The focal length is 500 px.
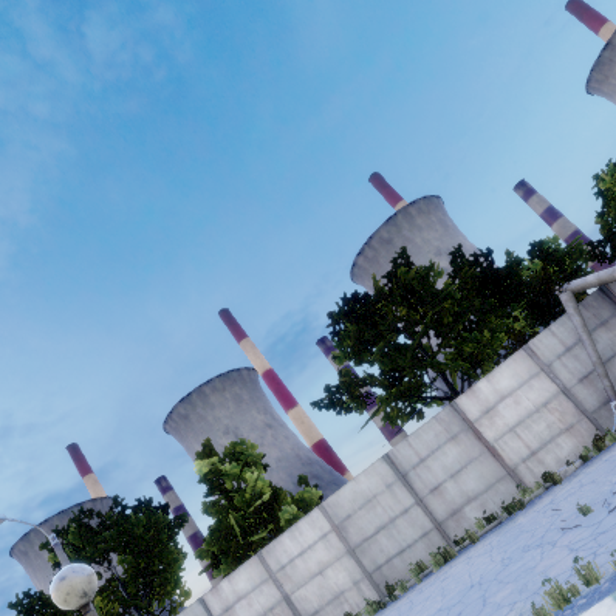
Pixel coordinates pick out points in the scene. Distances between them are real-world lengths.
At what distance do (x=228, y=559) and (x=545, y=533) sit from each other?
12909 millimetres

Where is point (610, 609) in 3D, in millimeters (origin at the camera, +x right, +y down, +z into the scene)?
(3517, 3504, 5227)

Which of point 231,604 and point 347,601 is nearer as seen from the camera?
point 347,601

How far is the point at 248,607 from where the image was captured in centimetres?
1643

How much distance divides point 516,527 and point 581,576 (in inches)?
259

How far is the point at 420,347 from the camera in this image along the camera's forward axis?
2068 cm

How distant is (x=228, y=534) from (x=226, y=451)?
14.0 ft

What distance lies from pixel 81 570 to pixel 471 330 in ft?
58.8

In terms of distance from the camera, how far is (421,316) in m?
18.1

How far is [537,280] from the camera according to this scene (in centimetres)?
1977

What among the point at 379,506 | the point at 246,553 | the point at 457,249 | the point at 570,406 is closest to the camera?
the point at 570,406

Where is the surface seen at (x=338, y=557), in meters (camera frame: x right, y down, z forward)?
(1.04, 8.60, 15.88)

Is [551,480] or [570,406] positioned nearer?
[551,480]

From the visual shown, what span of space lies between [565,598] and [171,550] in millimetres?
21870

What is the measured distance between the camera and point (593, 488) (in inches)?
406

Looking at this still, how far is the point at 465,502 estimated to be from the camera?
49.6ft

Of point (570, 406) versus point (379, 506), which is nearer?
point (570, 406)

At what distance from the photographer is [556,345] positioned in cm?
1544

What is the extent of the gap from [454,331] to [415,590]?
29.3 feet

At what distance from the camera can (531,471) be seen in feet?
48.3

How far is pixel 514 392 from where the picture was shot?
15.6 metres

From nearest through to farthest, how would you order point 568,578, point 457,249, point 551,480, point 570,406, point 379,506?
point 568,578
point 551,480
point 570,406
point 379,506
point 457,249

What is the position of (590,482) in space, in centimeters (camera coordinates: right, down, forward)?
(675, 420, 1118)
